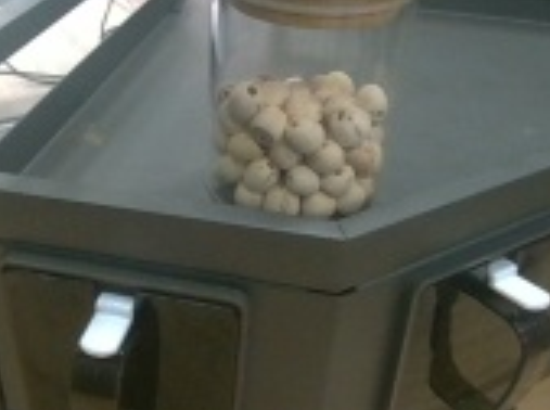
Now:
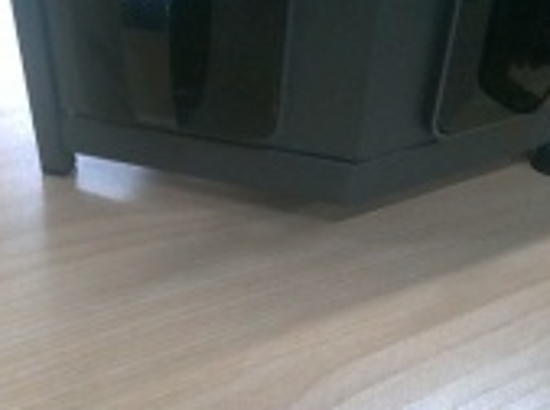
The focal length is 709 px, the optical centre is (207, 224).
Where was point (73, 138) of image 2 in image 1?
out of view
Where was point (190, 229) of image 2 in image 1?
out of view
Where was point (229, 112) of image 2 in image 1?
out of view
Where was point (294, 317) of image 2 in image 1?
out of view
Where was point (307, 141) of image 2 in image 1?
out of view
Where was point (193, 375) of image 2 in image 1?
out of view
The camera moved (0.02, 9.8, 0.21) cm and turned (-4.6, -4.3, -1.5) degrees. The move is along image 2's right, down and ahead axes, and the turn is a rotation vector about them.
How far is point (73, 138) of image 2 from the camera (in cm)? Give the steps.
Match in image 1: out of view, so can't triangulate
Estimated depth: about 30.1 cm
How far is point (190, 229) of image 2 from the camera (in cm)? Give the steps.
Match in image 1: out of view, so can't triangulate
Estimated depth: about 29.2 cm
